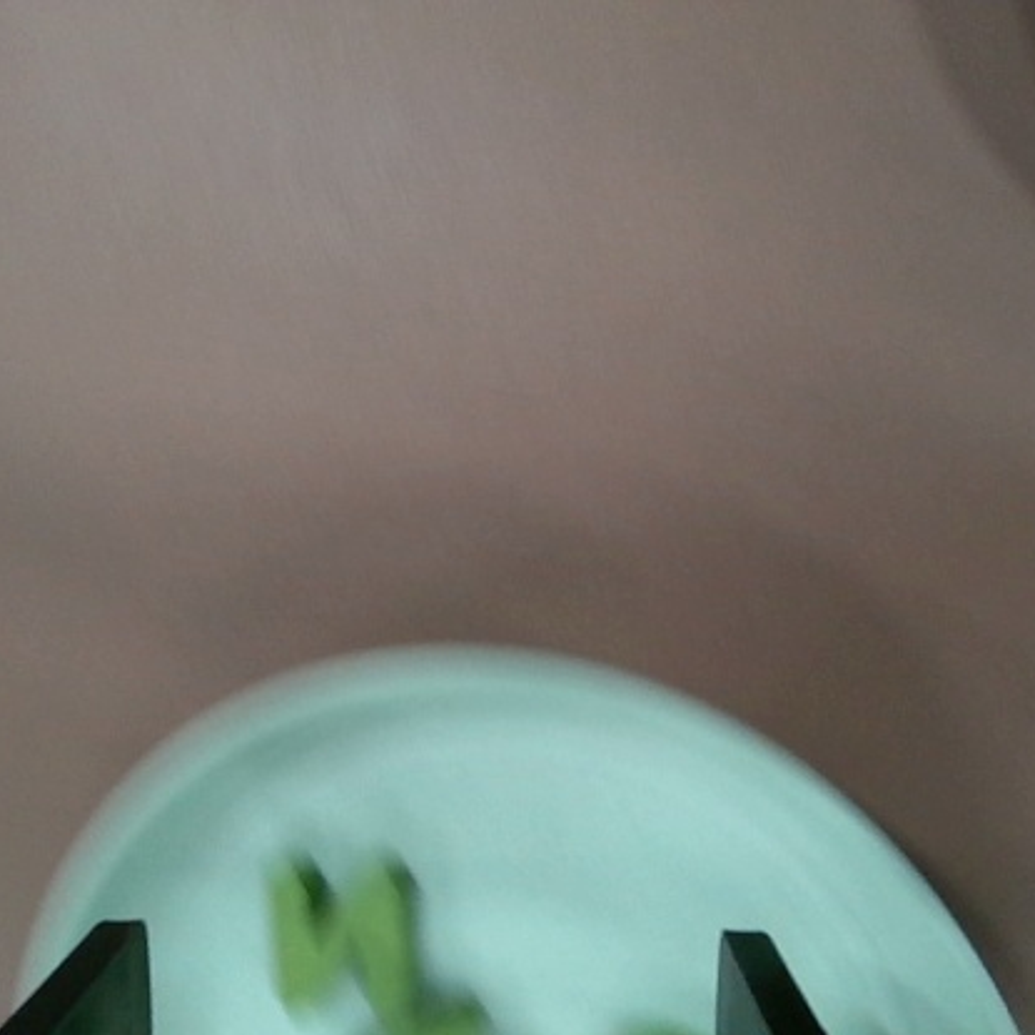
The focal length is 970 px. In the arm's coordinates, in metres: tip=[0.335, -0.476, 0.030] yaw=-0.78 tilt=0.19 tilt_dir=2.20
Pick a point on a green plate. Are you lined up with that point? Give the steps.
Green plate: pixel (584, 821)
Going straight down, the gripper lands at: (475, 908)
Offset right in the picture ≈ 0.022 m
Offset up in the picture ≈ 0.019 m
Picture right, in the arm's axes = (cos(yaw), sin(yaw)) = (cos(-0.78), sin(-0.78)) = (0.711, -0.703)
Picture up, in the arm's axes = (-sin(yaw), cos(yaw)) = (0.703, 0.711)
Move = offset right · picture right + offset up · picture up = 0.022 · (0.711, -0.703) + 0.019 · (0.703, 0.711) = (0.029, -0.002) m
Target = tip + move = (0.335, -0.476) + (0.029, -0.002) = (0.364, -0.478) m
Length of the move = √(0.029² + (-0.002)²) = 0.029 m
Lined up (within 0.02 m)? 0.029 ≥ 0.02, so no
